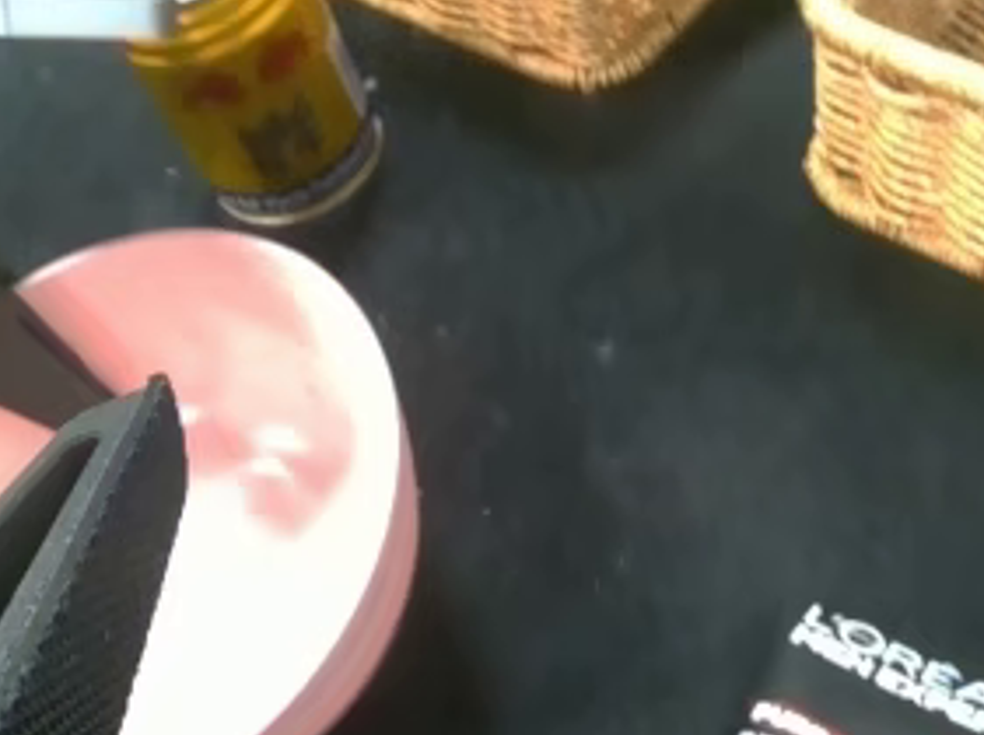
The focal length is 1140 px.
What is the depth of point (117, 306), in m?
0.311
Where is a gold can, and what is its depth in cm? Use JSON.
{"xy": [250, 75], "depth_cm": 34.6}
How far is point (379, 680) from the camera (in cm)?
30.5
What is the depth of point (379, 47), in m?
0.434
